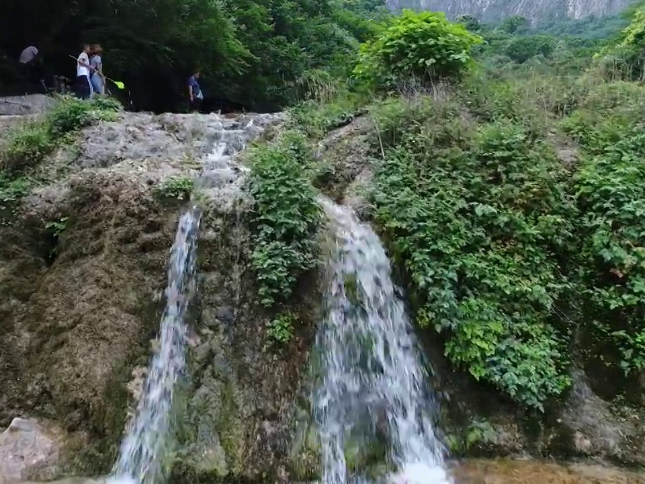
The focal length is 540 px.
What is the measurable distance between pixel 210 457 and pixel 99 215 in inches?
124

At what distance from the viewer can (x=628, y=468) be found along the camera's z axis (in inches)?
193

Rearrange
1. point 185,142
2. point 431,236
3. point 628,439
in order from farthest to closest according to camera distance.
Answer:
1. point 185,142
2. point 431,236
3. point 628,439

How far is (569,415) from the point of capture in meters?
5.23

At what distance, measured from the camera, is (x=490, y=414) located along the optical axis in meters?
5.29

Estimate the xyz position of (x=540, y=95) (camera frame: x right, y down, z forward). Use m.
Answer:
(3.32, -2.24, 8.16)

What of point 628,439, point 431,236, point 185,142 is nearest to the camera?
point 628,439

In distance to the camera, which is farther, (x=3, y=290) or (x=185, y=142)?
(x=185, y=142)

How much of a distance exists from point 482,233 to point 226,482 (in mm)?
3736

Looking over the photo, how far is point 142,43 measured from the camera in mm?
14375

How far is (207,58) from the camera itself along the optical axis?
14.7m

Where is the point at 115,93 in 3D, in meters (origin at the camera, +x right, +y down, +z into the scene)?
(-5.86, -4.20, 15.19)

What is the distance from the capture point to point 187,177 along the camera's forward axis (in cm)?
646

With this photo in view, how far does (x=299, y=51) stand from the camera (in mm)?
16297

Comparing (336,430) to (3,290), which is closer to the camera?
(336,430)

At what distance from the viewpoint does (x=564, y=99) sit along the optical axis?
8078 millimetres

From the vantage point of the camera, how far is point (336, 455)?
504cm

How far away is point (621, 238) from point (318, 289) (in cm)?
342

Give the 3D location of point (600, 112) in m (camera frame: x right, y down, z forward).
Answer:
(3.98, -1.85, 7.67)

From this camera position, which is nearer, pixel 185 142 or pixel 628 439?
pixel 628 439

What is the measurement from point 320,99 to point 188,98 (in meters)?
7.59

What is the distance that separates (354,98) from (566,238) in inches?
174

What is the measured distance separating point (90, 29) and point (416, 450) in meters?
14.0
